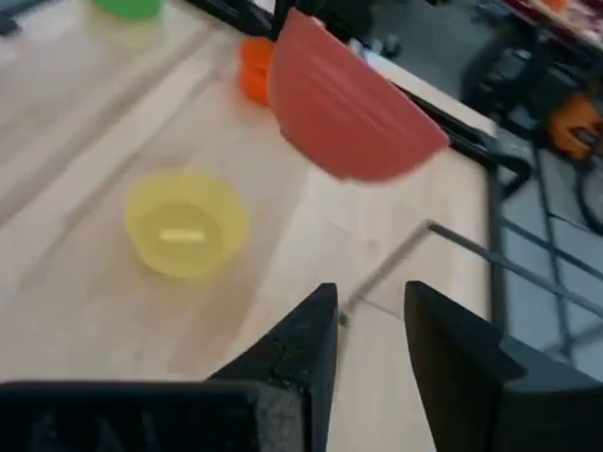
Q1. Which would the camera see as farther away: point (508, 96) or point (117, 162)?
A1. point (508, 96)

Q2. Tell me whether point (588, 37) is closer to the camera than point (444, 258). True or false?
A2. false

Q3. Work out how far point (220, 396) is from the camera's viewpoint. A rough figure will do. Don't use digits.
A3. three centimetres

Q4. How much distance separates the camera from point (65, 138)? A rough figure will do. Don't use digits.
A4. forty-six centimetres

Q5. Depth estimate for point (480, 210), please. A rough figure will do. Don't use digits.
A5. sixty-five centimetres

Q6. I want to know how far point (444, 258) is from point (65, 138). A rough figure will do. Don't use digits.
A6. forty-nine centimetres

